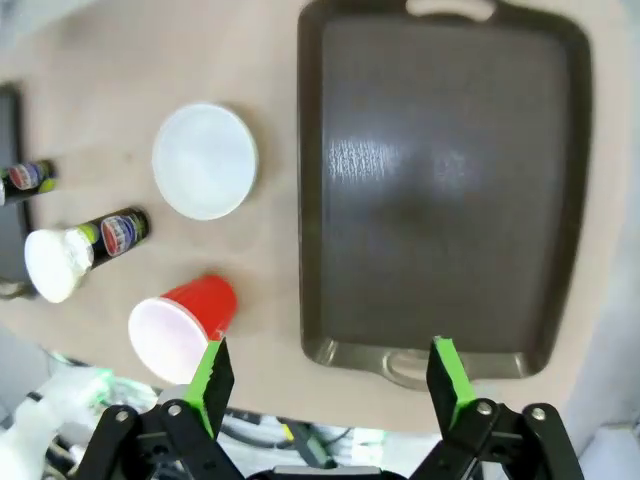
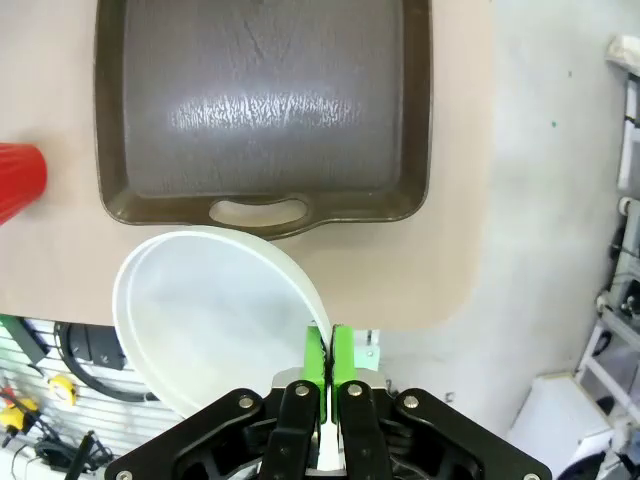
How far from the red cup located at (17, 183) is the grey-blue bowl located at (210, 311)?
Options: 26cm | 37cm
26cm
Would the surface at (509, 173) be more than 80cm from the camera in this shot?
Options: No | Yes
Yes
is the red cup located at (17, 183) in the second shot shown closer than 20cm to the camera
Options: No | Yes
No
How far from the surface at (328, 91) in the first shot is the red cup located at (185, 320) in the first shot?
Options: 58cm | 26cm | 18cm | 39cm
26cm
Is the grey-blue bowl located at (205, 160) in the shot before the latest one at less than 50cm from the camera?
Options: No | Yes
Yes
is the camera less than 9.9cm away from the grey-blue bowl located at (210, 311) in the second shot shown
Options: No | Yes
No
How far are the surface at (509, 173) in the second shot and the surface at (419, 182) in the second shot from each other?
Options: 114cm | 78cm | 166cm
114cm
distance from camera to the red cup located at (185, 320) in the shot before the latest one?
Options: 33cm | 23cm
33cm
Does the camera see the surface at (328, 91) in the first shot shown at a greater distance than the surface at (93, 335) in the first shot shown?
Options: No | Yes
No
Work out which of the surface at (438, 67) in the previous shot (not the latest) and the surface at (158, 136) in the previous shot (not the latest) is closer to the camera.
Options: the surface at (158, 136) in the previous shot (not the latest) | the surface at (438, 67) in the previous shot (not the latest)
the surface at (438, 67) in the previous shot (not the latest)
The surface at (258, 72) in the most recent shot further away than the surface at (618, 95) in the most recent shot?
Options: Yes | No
No
